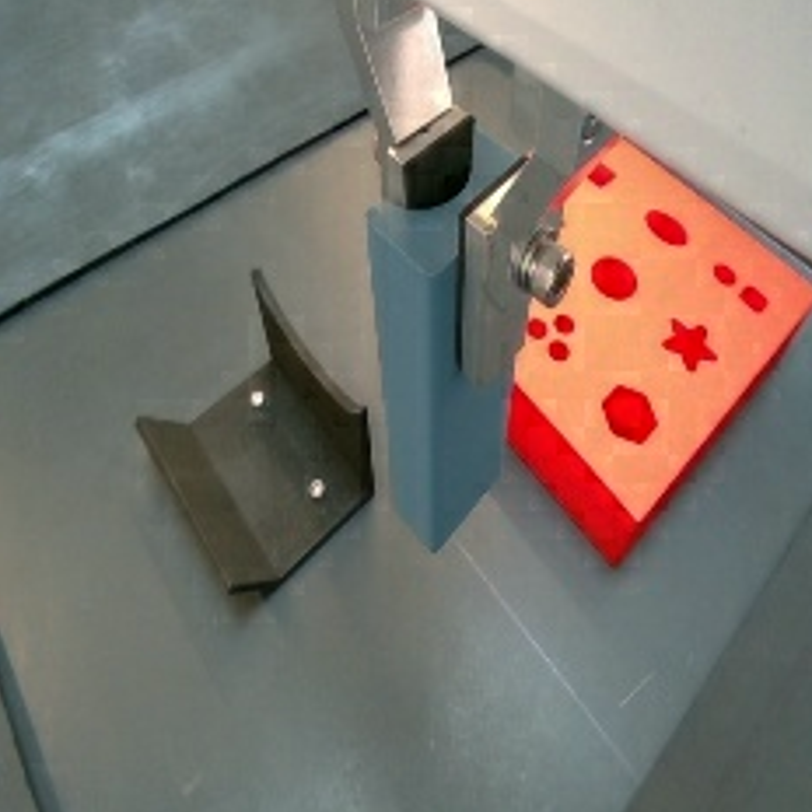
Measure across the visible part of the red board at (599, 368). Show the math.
Actual size ~ 23.4 cm
Opposite edges: (525, 465), (719, 212)
Apparent size = sqrt((719 - 525)**2 + (465 - 212)**2) = 319 px
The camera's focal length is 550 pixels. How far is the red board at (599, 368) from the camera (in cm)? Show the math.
Depth = focal length * actual size / apparent size = 550 * 23.4 / 319 = 40.3 cm
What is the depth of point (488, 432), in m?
0.191
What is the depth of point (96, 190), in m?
0.465
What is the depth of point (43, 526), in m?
0.362
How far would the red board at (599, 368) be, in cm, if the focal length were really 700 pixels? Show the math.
Depth = focal length * actual size / apparent size = 700 * 23.4 / 319 = 51.3 cm
